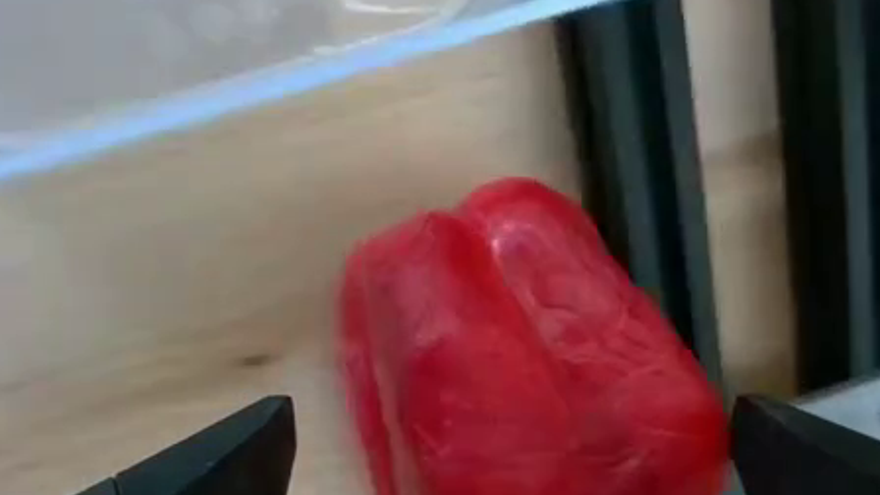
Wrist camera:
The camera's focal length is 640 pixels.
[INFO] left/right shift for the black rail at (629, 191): 27 mm to the right.
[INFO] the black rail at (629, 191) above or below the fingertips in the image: Above.
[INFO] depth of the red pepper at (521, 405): 104 mm.
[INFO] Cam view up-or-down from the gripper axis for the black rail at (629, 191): Up.
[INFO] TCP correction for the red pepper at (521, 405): 2 mm to the left; 7 mm up.
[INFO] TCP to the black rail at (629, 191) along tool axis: 53 mm.
